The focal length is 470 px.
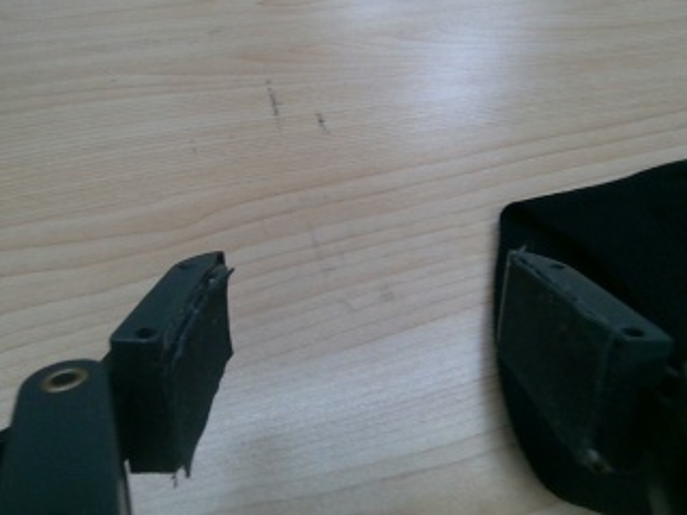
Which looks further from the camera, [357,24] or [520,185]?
[357,24]

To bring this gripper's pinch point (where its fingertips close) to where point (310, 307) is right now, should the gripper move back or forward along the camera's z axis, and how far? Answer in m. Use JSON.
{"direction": "forward", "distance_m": 0.059}

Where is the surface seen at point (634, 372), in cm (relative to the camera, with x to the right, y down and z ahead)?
(4.3, 1.7, 7.0)

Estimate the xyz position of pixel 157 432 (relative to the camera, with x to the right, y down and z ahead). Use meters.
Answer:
(-0.029, 0.027, 0.071)

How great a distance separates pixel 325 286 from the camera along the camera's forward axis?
0.179 m

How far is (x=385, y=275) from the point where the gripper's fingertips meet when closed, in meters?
0.071

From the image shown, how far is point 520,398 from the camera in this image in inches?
6.21

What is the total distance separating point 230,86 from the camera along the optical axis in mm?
242

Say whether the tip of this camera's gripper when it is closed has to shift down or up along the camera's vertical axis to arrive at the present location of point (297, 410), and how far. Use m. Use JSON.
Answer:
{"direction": "down", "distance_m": 0.043}

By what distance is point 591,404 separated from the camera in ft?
0.245

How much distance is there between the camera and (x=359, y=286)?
18.0 centimetres

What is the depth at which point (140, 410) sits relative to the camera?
70 mm

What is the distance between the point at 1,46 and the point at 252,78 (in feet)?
0.473

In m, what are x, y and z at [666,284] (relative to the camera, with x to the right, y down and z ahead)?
(0.125, 0.010, 0.187)

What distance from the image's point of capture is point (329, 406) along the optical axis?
153 mm

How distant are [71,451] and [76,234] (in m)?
0.155

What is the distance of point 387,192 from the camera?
20.8cm

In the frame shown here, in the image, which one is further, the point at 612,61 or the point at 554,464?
the point at 612,61

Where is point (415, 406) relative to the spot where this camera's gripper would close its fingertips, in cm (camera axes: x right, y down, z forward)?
(2.0, 4.2, 4.2)

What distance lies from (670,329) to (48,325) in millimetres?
227

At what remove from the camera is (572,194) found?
211 millimetres

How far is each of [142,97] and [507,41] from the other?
213mm

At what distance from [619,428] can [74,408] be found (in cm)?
7.9

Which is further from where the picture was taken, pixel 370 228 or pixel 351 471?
pixel 370 228

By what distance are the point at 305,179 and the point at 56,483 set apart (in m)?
0.172

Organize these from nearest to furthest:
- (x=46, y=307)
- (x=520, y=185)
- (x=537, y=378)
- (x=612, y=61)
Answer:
(x=537, y=378) → (x=46, y=307) → (x=520, y=185) → (x=612, y=61)

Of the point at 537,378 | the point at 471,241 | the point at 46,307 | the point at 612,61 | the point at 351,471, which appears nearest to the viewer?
the point at 537,378
